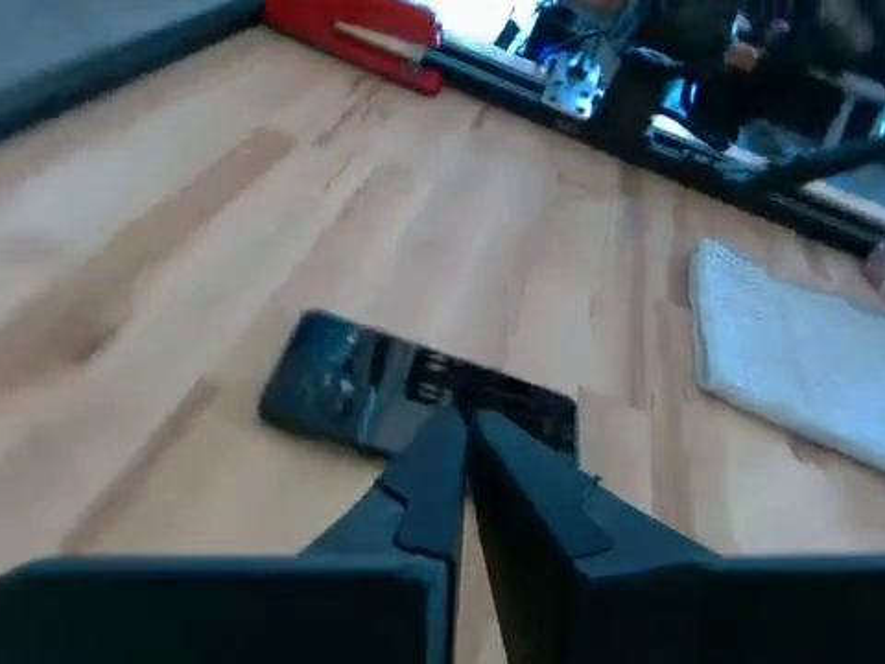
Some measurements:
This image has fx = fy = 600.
Prompt: How far forward until the jaws are level with the microfiber cloth at <812, 360> in cm?
Response: 28.5

Prompt: How far left or right should I steer the arm to line up with the microfiber cloth at <812, 360> in cm?
Response: right 26.3

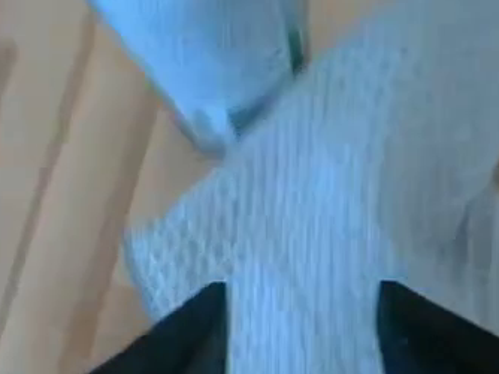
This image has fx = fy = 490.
Prompt: How far forward until the jaws are level with the microfiber cloth at <348, 201> in cm?
Response: 6.8

Prompt: How far left or right should I steer the arm to line up with the microfiber cloth at <348, 201> in cm?
Response: right 2.1

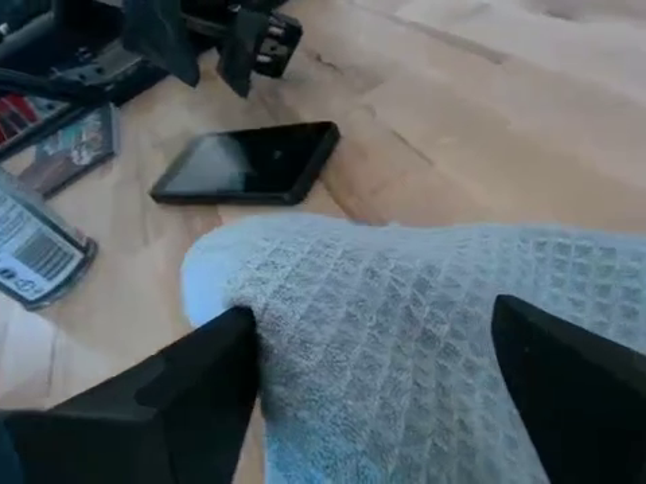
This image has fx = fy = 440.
Prompt: How far forward until the jaws are level with the phone at <252, 167> in cm?
Response: 21.4

Prompt: How far left or right should I steer the arm to line up with the microfiber cloth at <389, 409> in cm?
Response: right 0.2

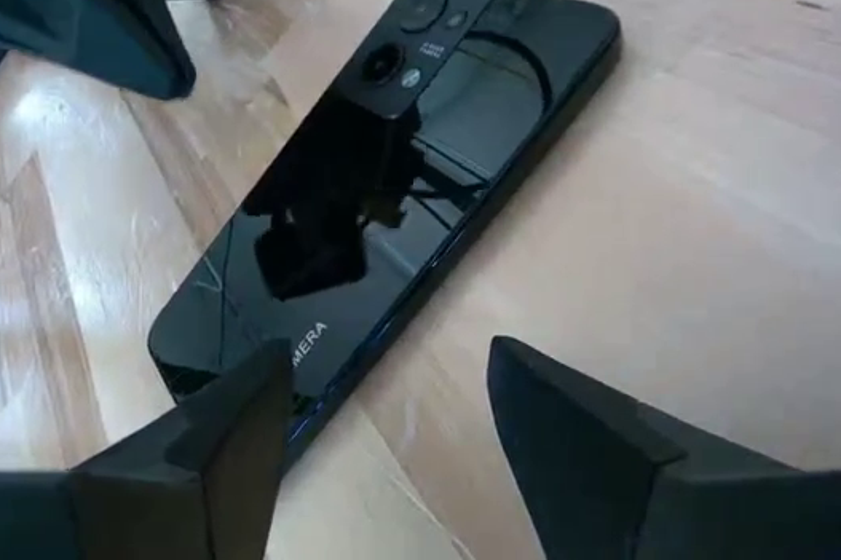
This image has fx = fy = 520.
Prompt: How far forward until the jaws are level with the thin black phone at <479, 66> in cm?
Response: 6.3

Prompt: How far left or right should I steer the arm to line up with the thin black phone at <479, 66> in cm?
Response: right 2.8

